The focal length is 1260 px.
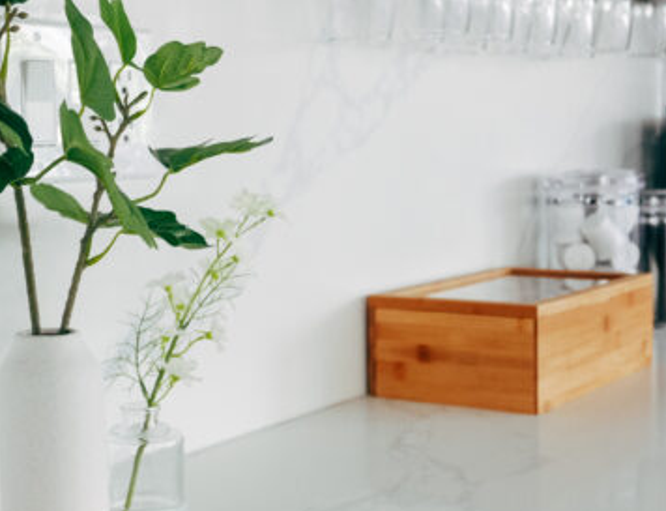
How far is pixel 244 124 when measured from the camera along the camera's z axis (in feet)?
4.59

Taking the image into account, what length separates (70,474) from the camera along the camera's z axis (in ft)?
3.16

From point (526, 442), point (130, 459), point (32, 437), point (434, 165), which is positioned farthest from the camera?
point (434, 165)

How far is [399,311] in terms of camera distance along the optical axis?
1587 millimetres

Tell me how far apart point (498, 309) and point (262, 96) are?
1.26ft

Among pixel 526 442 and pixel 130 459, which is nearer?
pixel 130 459

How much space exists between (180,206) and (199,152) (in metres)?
0.30

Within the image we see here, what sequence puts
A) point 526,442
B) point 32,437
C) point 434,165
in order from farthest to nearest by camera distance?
point 434,165 > point 526,442 > point 32,437

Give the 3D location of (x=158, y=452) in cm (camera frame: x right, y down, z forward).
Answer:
(-15, 17, 110)

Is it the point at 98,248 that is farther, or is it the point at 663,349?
the point at 663,349

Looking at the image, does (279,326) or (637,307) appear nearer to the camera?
(279,326)

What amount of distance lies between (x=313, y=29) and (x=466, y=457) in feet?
1.76

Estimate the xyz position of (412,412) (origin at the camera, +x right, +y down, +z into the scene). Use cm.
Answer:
(10, 19, 153)

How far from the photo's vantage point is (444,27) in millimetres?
1503

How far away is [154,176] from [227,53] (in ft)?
0.57

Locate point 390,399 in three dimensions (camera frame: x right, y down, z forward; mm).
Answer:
(73, 183, 1602)

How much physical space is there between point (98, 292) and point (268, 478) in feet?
0.81

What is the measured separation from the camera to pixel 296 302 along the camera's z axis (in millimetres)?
1504

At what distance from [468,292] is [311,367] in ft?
0.89

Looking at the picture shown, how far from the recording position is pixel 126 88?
3.76 ft

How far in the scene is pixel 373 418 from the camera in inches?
59.2

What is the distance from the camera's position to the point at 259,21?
1.41 m

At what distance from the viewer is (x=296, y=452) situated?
136 cm
